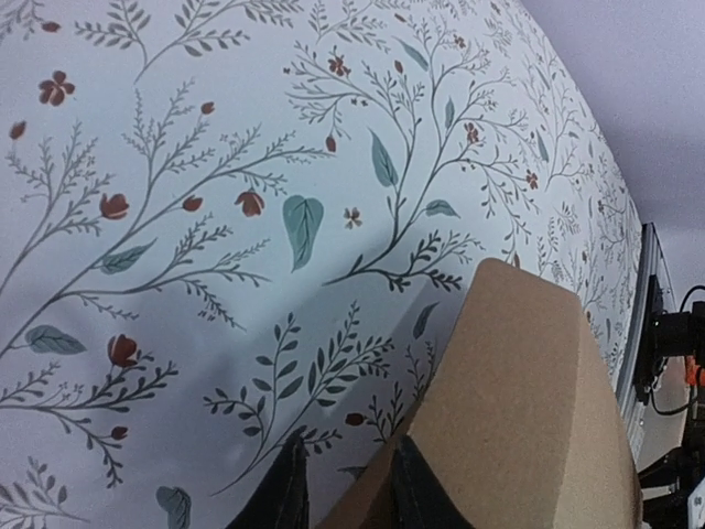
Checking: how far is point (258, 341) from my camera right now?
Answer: 14.3 cm
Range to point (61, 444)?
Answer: 9.6 cm
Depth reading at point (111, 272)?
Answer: 11.8 cm
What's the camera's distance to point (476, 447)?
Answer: 9.6 cm
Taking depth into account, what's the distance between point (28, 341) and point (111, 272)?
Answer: 4.2 cm
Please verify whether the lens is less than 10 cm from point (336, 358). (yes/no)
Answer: No
